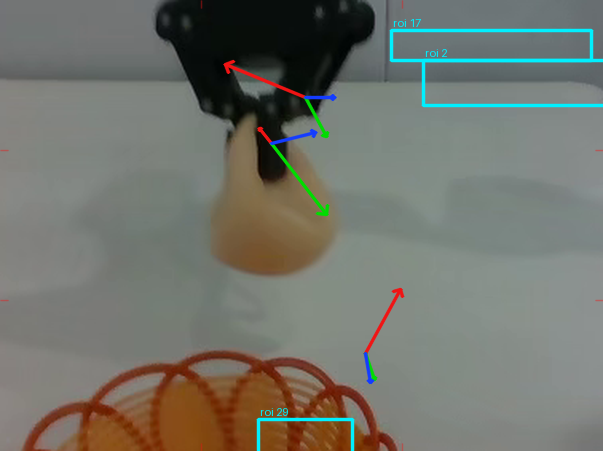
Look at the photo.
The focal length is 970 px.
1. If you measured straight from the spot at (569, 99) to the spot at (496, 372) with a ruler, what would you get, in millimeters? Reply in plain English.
The distance is about 424 mm.
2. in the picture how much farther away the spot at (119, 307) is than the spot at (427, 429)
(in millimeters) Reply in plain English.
Something like 102 mm.
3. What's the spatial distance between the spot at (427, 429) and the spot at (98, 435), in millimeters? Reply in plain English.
About 145 mm.
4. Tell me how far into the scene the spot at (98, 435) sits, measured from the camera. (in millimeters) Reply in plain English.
That's 361 mm.
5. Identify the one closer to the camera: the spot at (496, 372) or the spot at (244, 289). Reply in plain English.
That's the spot at (496, 372).
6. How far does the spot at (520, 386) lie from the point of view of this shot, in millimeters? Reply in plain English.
The depth is 449 mm.
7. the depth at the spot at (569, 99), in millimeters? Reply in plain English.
It's roughly 823 mm from the lens.
